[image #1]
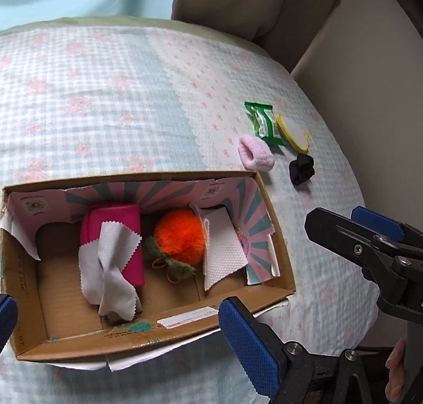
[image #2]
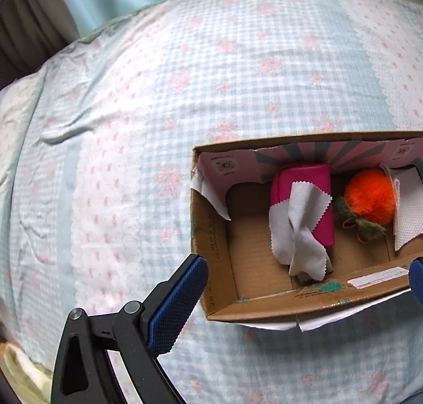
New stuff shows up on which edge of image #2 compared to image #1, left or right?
Left.

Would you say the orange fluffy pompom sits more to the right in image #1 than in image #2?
No.

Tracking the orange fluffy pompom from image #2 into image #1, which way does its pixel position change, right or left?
Left.

